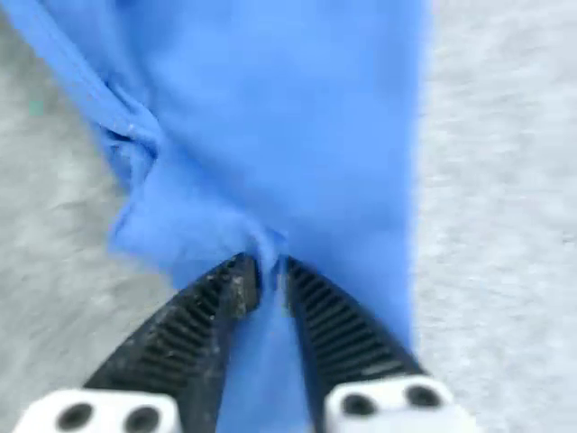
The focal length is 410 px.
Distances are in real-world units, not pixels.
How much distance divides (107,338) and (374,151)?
0.15 metres

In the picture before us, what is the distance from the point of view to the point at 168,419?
7.1cm

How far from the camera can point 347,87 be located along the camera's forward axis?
0.17m

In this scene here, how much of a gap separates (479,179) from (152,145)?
0.514 ft

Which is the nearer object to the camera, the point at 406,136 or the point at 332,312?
the point at 332,312

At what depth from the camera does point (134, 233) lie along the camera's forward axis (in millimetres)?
150

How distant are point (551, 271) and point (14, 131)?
11.06 inches

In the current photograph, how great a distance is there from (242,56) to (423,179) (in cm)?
10.5

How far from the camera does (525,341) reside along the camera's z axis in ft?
0.86

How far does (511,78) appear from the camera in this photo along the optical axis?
0.19 m

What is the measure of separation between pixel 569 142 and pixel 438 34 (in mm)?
98

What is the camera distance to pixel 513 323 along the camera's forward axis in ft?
0.83

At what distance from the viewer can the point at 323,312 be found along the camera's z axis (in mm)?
106

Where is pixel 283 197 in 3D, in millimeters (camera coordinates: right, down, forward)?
(0, -5, 163)

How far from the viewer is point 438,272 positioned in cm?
22.3

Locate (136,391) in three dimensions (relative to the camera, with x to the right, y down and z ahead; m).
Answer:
(-0.028, 0.035, 0.079)

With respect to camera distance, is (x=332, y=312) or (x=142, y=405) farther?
(x=332, y=312)

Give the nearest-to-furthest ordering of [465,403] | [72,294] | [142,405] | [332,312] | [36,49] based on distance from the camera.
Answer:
[142,405] → [332,312] → [36,49] → [72,294] → [465,403]

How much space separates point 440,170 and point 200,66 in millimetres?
122

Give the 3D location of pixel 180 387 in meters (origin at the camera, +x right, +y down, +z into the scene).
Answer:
(-0.020, 0.035, 0.082)

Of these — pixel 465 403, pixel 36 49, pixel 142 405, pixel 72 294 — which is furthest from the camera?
pixel 465 403

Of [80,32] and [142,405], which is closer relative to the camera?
[142,405]

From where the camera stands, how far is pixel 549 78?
0.20 meters
